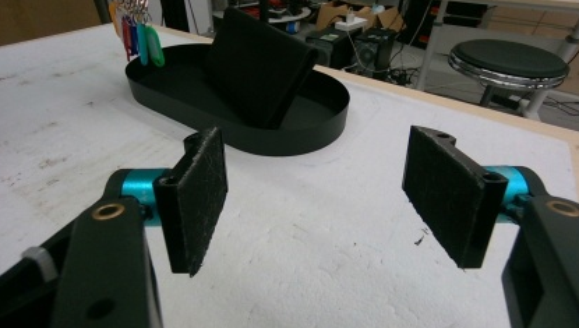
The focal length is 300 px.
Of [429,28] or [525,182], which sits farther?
[429,28]

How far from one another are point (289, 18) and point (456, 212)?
9.897 ft

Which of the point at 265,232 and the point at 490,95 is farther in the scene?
the point at 490,95

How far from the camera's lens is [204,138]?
0.324 feet

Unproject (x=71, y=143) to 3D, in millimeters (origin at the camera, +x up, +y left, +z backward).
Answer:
(21, 215, -298)

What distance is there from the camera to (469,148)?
1.002ft

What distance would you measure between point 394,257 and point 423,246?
0.025 meters

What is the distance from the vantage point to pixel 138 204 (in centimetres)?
7.7

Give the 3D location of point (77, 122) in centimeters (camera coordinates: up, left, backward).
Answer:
(4.6, 23.1, -32.9)

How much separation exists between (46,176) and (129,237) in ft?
0.866

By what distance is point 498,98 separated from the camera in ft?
5.860

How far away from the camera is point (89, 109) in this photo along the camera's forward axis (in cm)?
35.1

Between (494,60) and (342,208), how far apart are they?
894 mm

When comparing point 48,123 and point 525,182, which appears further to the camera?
point 48,123

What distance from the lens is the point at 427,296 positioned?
0.597 feet

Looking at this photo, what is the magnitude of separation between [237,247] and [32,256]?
0.482ft

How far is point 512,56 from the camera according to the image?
2.935 feet

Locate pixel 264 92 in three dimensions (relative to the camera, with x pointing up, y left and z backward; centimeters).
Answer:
(7.4, 2.6, -31.4)

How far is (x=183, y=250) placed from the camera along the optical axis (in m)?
0.080

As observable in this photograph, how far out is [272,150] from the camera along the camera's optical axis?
283 mm

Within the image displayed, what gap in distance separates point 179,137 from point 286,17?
281.8 centimetres

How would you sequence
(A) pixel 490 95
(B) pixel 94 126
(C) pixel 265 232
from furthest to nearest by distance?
(A) pixel 490 95 > (B) pixel 94 126 > (C) pixel 265 232

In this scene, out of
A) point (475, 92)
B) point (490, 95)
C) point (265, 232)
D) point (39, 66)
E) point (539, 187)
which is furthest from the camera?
point (475, 92)
